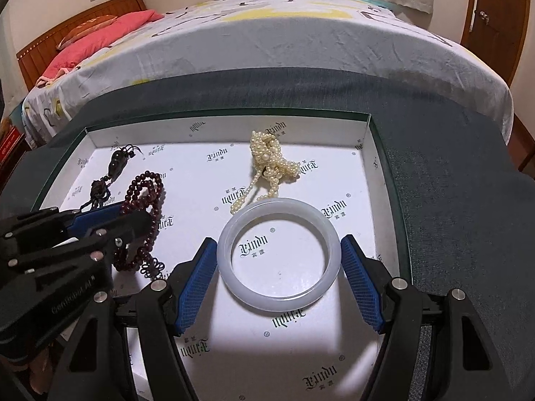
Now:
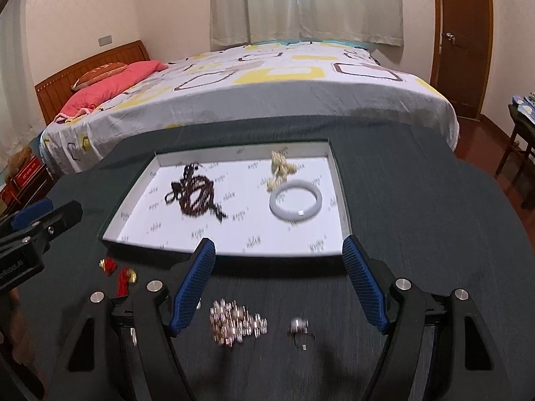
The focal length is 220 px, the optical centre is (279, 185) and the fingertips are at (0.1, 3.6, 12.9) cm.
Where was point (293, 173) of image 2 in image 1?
[292, 181]
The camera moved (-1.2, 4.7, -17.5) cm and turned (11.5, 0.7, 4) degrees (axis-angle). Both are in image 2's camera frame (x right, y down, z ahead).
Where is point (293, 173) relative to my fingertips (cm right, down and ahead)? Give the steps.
Same point in image 1: (292, 181)
Lens distortion: small
Corrected for the turn = (292, 181) rotated by (-11.5, -0.7, -4) degrees = (291, 225)
Parallax in y = 225 - 173 = 52 px
Pixels from centre = 225 - 185 = 40 px
Depth = (focal length * move down - pixels from centre * move ahead) / parallax = (220 * 4.7 - 40 * (-17.5)) / 52 = (1034 - (-700)) / 52 = 1734 / 52 = 33.3 cm
Right of the camera = (x - centre x) * depth / focal length = (293 - 279) * 33.3 / 220 = 2.1 cm
Down from the camera = (y - centre y) * depth / focal length = (173 - 185) * 33.3 / 220 = -1.8 cm
From the fingertips = (right, down, depth) - fingertips = (2.1, -1.8, 33.3) - (0.1, 3.6, 12.9) = (2.0, -5.4, 20.4) cm
Between the fingers? no
